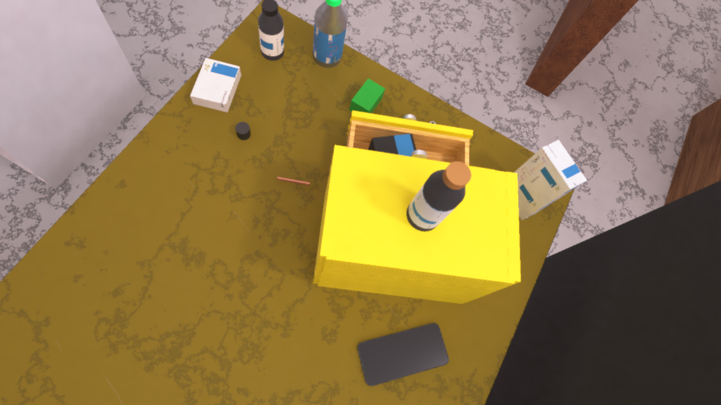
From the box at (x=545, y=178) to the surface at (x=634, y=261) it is 0.292 m.
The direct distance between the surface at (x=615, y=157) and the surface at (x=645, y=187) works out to 0.183 m.
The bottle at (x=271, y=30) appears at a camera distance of 0.871 m.
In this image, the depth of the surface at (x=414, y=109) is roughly 0.963 m.
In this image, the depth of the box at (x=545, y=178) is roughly 0.793 m.
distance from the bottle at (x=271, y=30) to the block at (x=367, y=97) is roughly 0.224 m
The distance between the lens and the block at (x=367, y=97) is 0.911 m.
